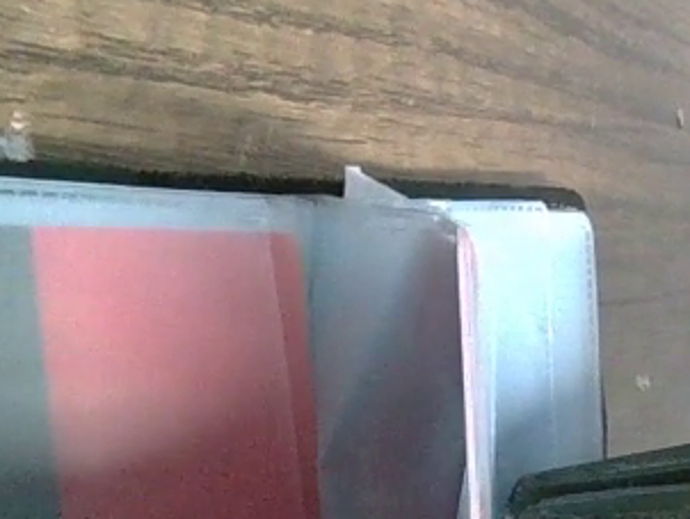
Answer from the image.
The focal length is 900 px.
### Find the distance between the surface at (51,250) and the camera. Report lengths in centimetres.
8.5 centimetres.

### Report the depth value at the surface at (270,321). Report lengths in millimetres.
105 millimetres.

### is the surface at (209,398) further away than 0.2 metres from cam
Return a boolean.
False

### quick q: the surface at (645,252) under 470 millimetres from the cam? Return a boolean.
True

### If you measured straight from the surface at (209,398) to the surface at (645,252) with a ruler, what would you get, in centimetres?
14.9 centimetres.

